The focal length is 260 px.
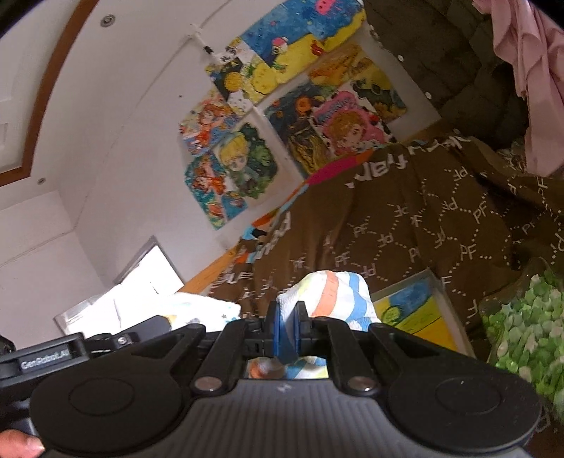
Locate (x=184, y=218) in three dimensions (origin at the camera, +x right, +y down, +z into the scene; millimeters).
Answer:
(-582, -150, 1419)

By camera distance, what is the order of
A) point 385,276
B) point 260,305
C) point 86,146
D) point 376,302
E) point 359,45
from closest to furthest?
point 376,302 < point 385,276 < point 260,305 < point 359,45 < point 86,146

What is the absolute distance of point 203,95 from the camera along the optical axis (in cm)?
110.2

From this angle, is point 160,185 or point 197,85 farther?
point 160,185

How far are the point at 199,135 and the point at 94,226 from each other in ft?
4.904

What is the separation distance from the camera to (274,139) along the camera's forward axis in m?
1.074

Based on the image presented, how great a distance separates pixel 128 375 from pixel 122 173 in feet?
6.168

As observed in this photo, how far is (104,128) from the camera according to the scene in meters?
1.420

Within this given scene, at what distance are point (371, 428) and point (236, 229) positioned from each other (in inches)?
51.33

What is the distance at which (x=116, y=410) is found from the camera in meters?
0.038

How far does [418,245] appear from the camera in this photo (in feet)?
1.360

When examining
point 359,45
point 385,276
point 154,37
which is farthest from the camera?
point 154,37

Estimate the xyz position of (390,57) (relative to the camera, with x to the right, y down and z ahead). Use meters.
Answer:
(0.413, -0.737, 0.774)

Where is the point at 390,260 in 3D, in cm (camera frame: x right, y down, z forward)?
(19.3, 2.9, 45.4)

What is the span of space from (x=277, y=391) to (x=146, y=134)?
5.437 feet

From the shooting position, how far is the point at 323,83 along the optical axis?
35.80 inches

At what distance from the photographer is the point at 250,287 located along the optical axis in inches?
27.27

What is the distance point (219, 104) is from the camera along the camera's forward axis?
1.090 meters

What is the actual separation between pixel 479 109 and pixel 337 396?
0.670 meters

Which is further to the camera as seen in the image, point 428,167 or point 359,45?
point 359,45

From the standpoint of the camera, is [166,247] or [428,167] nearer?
[428,167]

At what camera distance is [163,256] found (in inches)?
63.62

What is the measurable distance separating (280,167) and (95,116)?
1.574 m
